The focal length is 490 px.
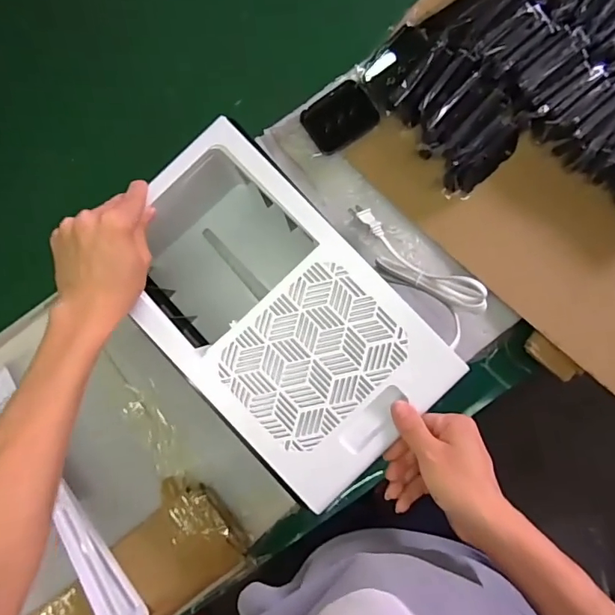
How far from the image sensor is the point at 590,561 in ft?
4.50

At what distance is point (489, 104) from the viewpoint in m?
0.56

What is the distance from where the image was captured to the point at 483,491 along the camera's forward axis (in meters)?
0.40

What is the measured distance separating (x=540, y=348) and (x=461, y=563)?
0.28 metres

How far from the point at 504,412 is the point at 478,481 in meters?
1.26

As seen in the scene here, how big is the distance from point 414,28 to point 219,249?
354 mm

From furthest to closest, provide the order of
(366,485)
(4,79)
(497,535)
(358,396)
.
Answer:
1. (4,79)
2. (366,485)
3. (358,396)
4. (497,535)

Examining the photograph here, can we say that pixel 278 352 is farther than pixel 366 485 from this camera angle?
No

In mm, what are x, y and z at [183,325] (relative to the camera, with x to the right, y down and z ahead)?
(-155, 23, 617)

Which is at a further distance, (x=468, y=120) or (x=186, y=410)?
(x=186, y=410)

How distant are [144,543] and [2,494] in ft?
1.01

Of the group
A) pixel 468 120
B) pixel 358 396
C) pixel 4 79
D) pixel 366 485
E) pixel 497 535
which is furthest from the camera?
pixel 4 79

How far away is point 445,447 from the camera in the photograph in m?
0.43

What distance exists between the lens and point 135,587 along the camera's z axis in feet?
1.93

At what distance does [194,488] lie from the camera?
1.980 feet

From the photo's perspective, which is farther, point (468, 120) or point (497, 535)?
point (468, 120)

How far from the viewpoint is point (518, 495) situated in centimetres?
150.0

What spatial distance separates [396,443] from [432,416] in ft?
0.14

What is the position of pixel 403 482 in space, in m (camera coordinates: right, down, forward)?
(0.091, 0.166, 0.468)

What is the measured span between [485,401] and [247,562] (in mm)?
364

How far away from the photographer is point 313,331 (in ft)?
1.55

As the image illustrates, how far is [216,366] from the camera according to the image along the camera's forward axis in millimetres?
475

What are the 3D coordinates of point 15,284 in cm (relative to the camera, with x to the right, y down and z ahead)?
(-44.3, -3.5, 74.9)
